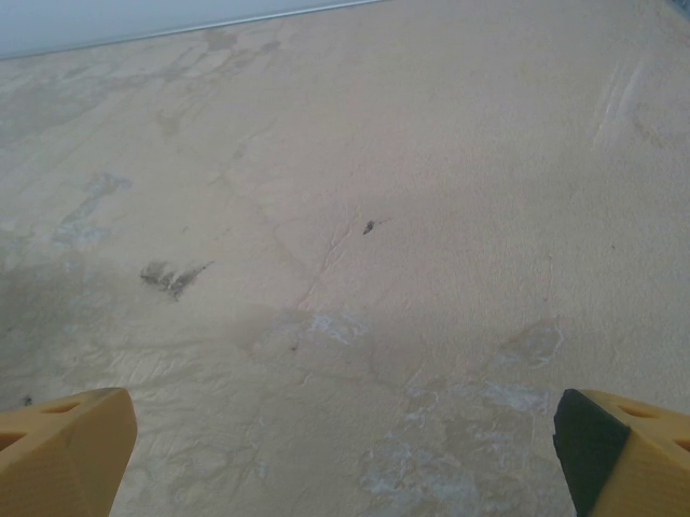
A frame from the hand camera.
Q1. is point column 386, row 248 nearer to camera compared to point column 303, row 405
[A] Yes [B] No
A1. B

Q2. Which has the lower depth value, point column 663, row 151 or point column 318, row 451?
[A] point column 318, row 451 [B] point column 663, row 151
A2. A

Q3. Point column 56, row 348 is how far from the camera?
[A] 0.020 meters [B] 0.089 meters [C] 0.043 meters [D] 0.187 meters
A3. D

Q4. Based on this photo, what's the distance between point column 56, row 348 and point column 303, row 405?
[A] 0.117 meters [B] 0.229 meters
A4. A

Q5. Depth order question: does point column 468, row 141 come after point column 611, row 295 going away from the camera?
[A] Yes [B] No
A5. A

